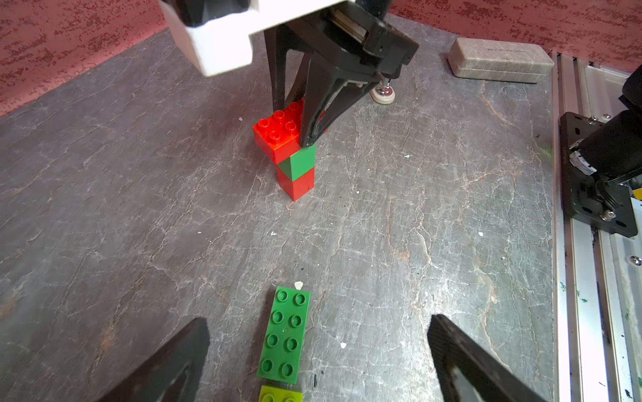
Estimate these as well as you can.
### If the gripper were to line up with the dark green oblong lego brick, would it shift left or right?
Easy: left.

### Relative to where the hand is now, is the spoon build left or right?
left

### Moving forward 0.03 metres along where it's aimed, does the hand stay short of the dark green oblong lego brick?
Yes.

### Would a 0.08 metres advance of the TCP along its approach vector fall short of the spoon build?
Yes.

